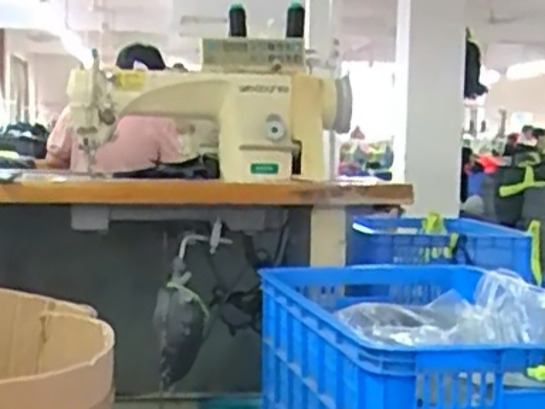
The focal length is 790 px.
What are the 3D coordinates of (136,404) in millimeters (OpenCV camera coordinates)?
(-302, 445, 1756)

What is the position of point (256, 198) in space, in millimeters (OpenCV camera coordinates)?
(-29, -11, 1414)

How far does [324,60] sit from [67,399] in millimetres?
1354

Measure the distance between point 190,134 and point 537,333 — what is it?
6.738ft

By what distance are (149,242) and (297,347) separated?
65.1 centimetres

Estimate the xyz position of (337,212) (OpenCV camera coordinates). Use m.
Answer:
(0.117, 0.014, 1.448)

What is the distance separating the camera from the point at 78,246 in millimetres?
1730

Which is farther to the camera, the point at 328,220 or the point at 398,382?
the point at 328,220

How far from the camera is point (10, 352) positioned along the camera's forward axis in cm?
104.0

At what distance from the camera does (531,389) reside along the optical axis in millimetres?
929

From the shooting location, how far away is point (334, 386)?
1028 mm

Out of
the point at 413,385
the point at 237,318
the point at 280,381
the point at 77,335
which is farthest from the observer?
the point at 237,318

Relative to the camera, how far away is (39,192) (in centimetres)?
132.7

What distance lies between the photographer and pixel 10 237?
170.9 cm

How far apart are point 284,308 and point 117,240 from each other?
0.640 meters

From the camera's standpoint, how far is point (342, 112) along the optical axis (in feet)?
5.062

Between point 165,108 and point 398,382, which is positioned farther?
point 165,108

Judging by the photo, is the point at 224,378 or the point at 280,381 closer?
the point at 280,381

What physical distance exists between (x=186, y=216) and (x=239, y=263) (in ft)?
0.764

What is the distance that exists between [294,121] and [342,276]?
32.5 centimetres

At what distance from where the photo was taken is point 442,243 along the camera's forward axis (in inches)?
73.46

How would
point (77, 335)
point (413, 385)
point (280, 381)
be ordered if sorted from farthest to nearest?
point (280, 381)
point (77, 335)
point (413, 385)

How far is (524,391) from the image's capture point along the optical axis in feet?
3.056
